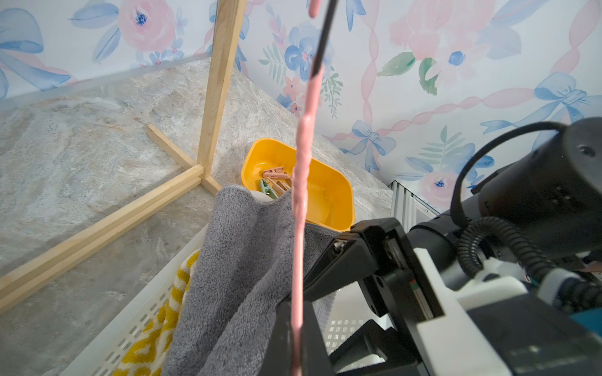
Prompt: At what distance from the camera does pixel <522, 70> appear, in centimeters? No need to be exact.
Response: About 47 centimeters from the camera.

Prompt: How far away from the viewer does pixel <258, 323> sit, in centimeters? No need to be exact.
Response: 16 centimeters or so.

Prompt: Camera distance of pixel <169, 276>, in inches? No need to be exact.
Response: Estimated at 8 inches.

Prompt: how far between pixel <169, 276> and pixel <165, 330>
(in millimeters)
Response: roughly 44 millimeters

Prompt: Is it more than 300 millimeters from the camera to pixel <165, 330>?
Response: no

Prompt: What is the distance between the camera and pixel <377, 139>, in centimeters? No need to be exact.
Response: Roughly 69 centimeters from the viewpoint.

